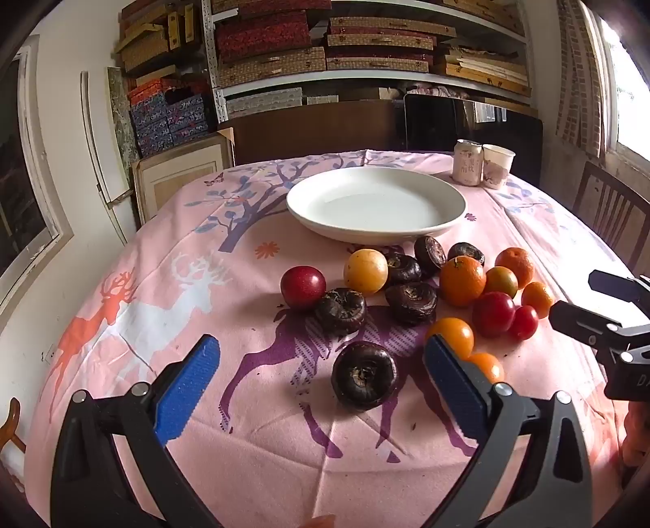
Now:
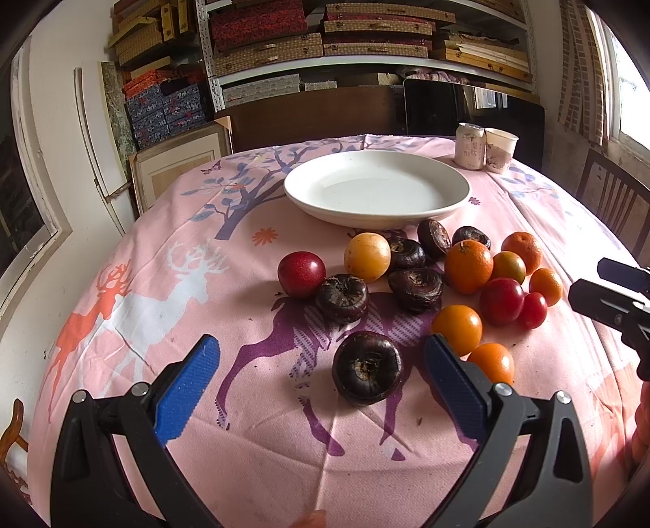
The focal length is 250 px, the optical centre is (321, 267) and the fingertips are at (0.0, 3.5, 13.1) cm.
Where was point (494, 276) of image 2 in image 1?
[487, 290]
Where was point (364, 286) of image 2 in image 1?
[362, 300]
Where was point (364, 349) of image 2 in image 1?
[362, 358]
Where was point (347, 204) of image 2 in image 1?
[347, 220]
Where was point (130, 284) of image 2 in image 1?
[134, 292]
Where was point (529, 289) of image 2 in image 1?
[521, 302]
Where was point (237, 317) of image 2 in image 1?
[240, 327]
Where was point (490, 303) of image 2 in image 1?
[482, 316]
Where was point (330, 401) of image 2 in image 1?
[329, 407]
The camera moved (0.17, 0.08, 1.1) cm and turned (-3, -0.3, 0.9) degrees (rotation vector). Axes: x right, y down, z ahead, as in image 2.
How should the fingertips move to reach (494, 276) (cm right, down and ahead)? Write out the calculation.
Same point in image 1: (487, 290)
Lens distortion: too large to triangulate
Depth by eye ≈ 17.3 cm
Right of the camera ≈ 14.5 cm
Down from the camera ≈ 0.8 cm
Offset = (right, down, depth) − fingertips = (14.5, 0.8, 17.3) − (0.0, 3.5, 13.1) = (14.5, -2.7, 4.2) cm
Is that point where the fingertips would close? no
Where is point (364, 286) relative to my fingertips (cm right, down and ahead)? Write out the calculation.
Same point in image 1: (362, 300)
Lens distortion: small
Corrected for the turn = (362, 300) rotated by (3, 0.3, -0.9) degrees = (364, 286)
Shift in x = 364 − 364 = 0 px, too small to triangulate
Depth by eye ≈ 18.7 cm
Right of the camera = (x − centre x) × depth ÷ focal length = (364 − 321) × 18.7 ÷ 250 = 3.2 cm
Down from the camera = (y − centre y) × depth ÷ focal length = (286 − 267) × 18.7 ÷ 250 = 1.4 cm
Offset = (right, down, depth) − fingertips = (3.2, 1.4, 18.7) − (0.0, 3.5, 13.1) = (3.2, -2.1, 5.6) cm
Is that point where the fingertips would close? no
